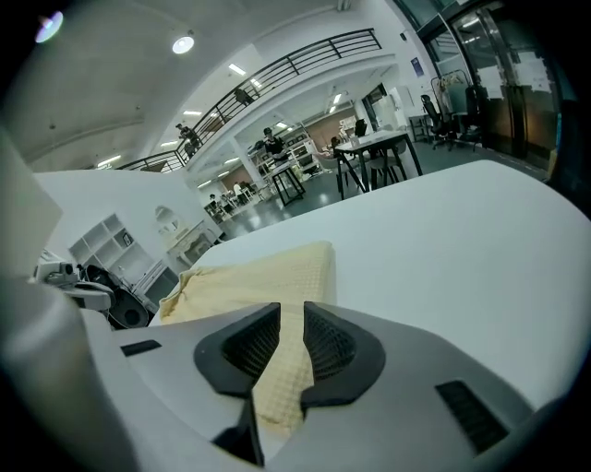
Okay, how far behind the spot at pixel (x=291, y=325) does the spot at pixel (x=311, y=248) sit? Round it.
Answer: About 0.1 m
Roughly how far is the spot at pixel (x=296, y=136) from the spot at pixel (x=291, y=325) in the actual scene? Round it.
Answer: About 4.9 m
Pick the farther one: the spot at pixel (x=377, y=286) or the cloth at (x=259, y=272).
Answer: The cloth at (x=259, y=272)
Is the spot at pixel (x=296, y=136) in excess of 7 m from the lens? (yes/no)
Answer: No
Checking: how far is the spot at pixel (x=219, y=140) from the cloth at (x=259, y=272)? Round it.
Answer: About 5.4 m
